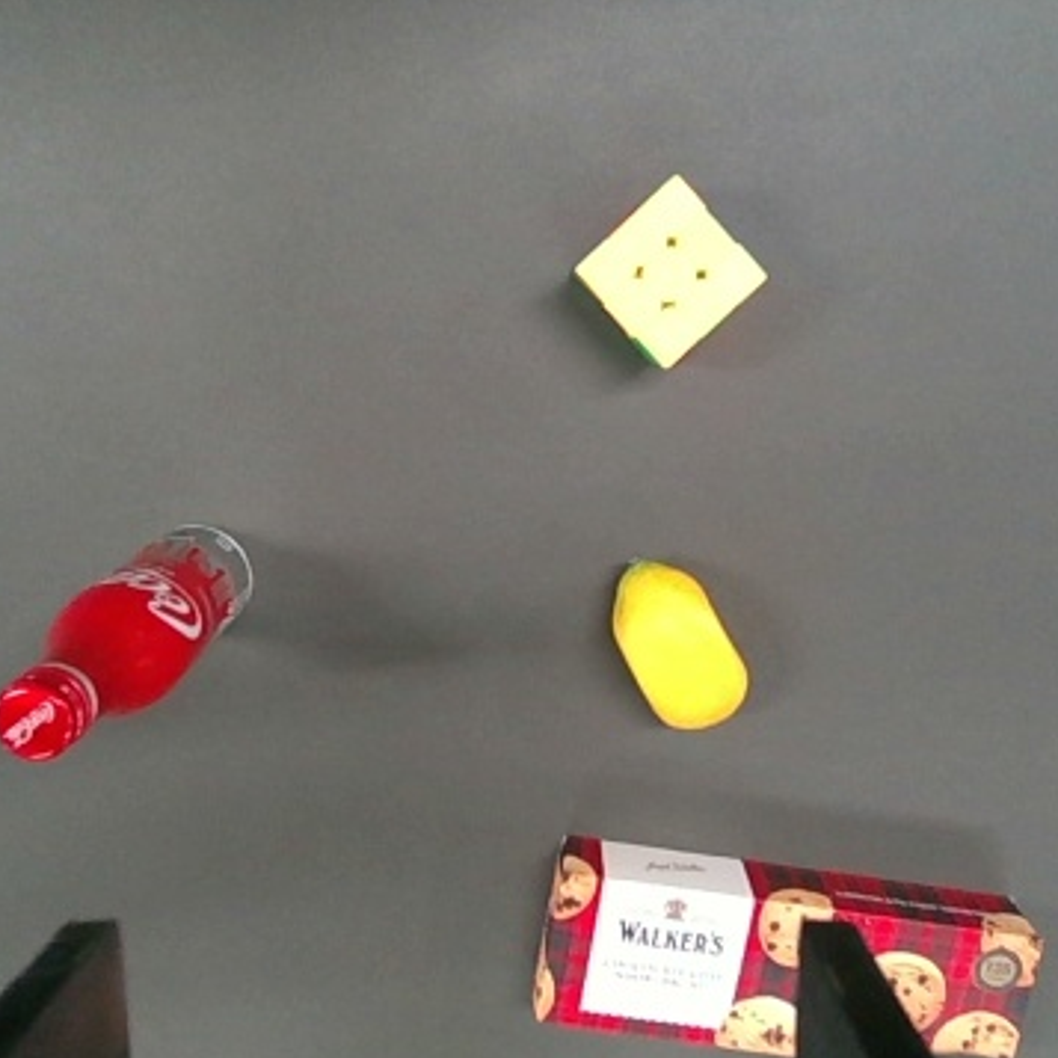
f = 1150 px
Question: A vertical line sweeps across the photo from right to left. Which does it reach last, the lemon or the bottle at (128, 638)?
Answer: the bottle

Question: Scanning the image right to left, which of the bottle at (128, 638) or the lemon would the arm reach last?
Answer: the bottle

